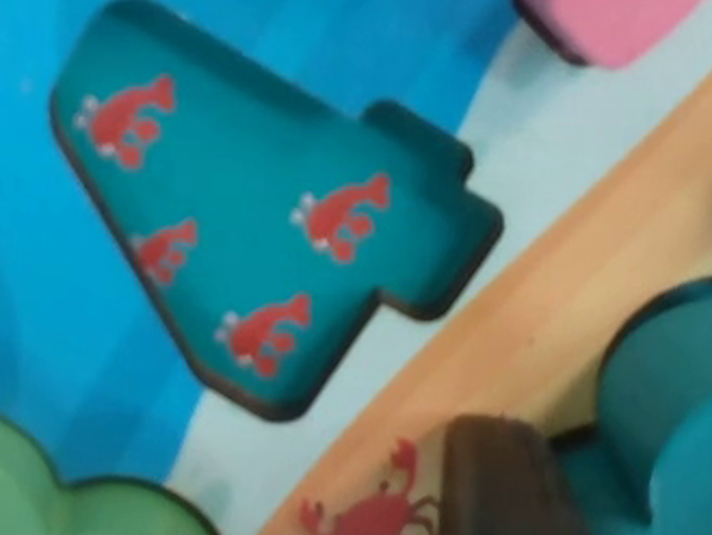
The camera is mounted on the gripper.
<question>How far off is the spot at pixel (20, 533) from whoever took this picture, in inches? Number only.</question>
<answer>4.3</answer>
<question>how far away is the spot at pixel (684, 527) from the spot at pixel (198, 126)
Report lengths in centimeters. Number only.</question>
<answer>5.1</answer>
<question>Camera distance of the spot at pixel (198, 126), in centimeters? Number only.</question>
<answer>11.0</answer>
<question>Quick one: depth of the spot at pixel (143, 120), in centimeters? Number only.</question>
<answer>10.9</answer>
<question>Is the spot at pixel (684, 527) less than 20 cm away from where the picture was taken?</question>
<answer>Yep.</answer>
